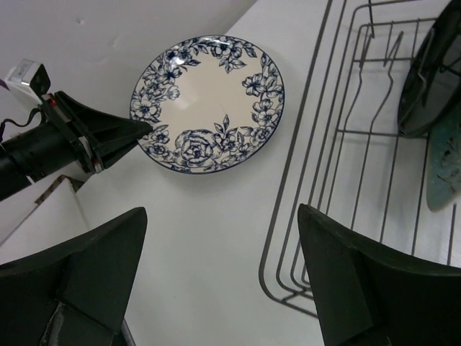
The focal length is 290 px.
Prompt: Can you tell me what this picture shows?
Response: A gripper's dark jaws are seen above a pale surface with a flower-patterned plate, a wire rack holding dishes, and another dark mechanical arm at the left.

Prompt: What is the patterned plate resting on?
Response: The patterned plate is resting on a pale, flat surface.

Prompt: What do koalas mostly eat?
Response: Koalas mostly eat eucalyptus leaves.

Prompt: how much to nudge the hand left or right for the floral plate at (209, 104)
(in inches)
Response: 1.0 left

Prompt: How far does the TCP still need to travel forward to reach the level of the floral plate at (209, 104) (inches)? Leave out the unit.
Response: 9.7

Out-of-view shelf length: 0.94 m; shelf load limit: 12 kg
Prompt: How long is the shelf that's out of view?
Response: 0.94 m

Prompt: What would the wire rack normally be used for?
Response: It is normally used to hold dishes while they dry.

